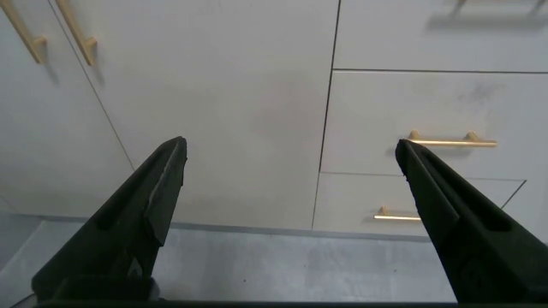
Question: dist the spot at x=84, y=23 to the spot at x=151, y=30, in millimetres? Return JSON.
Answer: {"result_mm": 96}

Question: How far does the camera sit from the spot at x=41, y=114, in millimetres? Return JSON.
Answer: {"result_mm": 518}

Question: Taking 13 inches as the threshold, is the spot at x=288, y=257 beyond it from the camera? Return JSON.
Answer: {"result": true}

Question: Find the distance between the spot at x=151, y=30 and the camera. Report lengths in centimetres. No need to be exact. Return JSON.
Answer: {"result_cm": 39}

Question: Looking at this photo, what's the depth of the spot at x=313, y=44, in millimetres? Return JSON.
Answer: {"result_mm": 387}

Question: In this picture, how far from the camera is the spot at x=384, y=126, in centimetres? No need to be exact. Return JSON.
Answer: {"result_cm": 48}

